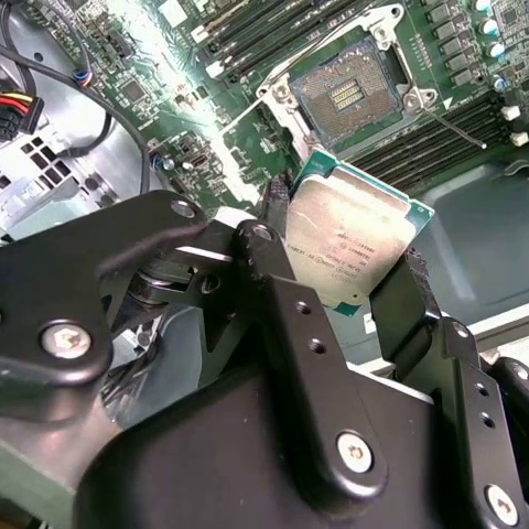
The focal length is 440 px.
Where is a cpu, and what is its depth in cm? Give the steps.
Pixel: (348, 245)
Edges: (288, 207), (393, 265)
Size in pixels = sqrt((393 - 288)**2 + (265 - 207)**2) = 120 px
Physical size ~ 4.1 cm
Depth = focal length * physical size / size in pixels = 440 * 4.1 / 120 = 15.0 cm
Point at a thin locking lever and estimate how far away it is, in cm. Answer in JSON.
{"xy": [465, 135], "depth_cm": 29.7}
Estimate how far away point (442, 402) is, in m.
0.09
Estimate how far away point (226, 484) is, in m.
0.06
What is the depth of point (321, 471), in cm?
6.0
